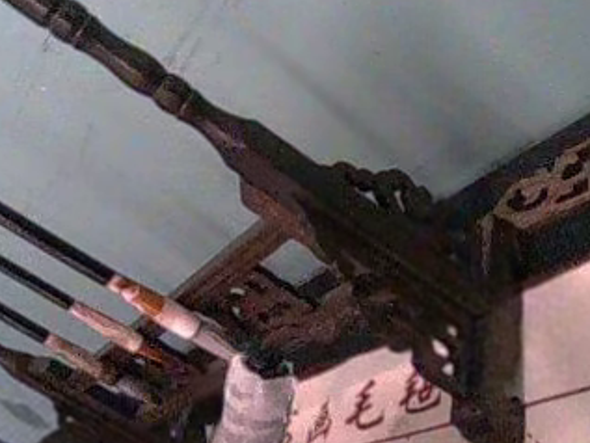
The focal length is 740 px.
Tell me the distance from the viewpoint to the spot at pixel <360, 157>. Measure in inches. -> The depth is 15.9 in.
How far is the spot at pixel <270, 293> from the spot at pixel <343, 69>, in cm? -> Looks like 12.0 cm.
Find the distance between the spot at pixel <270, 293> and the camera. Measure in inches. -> Depth: 12.2 in.
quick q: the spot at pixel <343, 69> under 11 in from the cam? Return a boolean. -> false
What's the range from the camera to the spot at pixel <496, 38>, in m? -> Approximately 0.330 m.
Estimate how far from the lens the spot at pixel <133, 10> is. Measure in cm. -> It's about 36.1 cm away.
